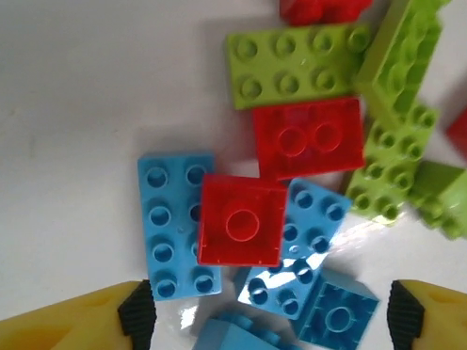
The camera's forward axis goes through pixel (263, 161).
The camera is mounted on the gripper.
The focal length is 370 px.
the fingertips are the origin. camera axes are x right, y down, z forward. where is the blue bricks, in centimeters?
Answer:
(1.8, 2.5, 7.9)
